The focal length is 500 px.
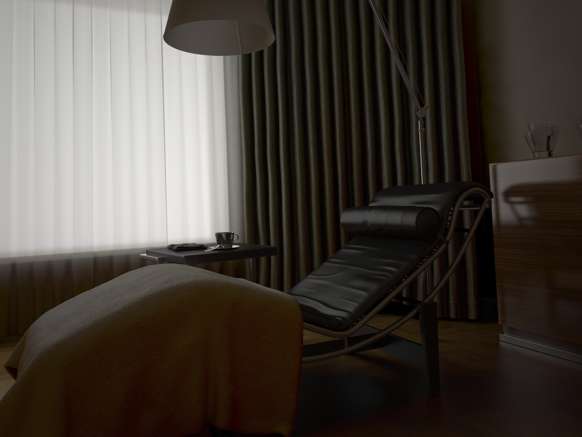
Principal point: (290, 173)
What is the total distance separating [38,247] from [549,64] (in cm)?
309

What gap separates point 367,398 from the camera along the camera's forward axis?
1867 millimetres

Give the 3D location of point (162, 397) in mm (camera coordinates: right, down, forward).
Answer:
(-369, 643, 1441)

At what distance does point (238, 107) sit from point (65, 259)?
1.51 metres

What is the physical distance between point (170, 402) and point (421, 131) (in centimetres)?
181

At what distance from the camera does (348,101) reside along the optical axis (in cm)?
334

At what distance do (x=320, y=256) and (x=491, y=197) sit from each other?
4.49 feet

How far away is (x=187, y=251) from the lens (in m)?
2.42

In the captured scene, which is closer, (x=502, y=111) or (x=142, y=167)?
(x=502, y=111)

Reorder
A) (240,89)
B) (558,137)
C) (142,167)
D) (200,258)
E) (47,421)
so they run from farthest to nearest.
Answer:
(240,89) → (142,167) → (558,137) → (200,258) → (47,421)

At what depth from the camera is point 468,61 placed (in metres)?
3.24

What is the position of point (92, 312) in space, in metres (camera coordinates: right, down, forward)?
(-0.61, 0.42, 1.53)

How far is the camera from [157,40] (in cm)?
337

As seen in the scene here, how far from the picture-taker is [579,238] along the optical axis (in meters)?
2.14

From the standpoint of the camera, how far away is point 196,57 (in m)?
3.47

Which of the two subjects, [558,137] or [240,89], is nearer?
[558,137]

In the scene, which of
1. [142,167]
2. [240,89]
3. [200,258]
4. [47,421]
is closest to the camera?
[47,421]

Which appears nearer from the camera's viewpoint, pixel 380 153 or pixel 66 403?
pixel 66 403

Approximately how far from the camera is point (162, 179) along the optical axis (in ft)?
10.8

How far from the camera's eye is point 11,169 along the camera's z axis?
2.95 m

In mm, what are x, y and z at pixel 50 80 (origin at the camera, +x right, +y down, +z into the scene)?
(-1473, -568, 3080)

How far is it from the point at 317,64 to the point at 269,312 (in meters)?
2.17

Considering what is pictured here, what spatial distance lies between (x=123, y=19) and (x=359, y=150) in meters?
1.76
